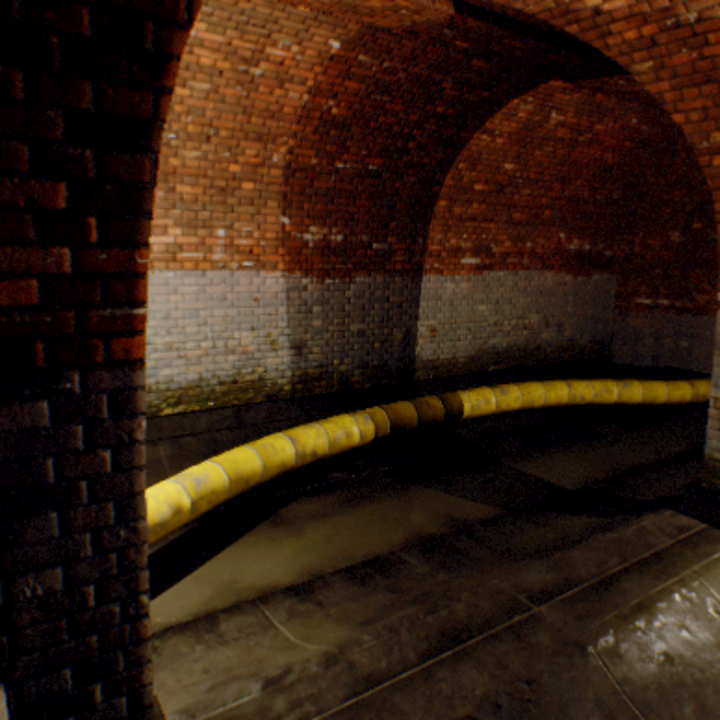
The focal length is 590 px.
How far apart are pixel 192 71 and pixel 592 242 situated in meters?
7.27

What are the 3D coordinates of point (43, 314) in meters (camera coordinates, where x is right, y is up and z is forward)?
(-0.91, 0.14, 1.90)

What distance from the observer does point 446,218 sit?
8533 mm

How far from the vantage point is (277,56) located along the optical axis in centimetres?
602

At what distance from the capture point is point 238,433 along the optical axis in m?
7.42

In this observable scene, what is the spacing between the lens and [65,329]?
6.35 ft

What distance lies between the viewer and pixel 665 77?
4.31 meters

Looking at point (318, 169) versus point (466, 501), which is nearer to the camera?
point (466, 501)

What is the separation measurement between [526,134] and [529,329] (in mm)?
3291

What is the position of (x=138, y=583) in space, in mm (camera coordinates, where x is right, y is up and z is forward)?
(-750, -776, 2217)

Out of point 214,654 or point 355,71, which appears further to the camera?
point 355,71

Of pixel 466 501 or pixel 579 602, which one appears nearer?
pixel 579 602

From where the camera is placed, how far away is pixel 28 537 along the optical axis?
202cm

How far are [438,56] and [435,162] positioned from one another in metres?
1.71

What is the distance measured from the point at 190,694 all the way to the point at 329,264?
5.40m

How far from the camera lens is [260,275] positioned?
7.45m

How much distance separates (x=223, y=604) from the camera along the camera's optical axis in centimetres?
478

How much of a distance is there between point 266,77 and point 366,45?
1073mm

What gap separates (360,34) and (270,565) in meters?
5.07

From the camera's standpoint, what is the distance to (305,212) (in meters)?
7.50

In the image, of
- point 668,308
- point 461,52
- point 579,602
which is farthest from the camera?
point 668,308

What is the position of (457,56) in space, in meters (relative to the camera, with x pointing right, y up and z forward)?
(1.10, 3.34, 6.38)

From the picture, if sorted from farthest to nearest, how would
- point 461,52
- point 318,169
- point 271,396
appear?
point 271,396 → point 318,169 → point 461,52
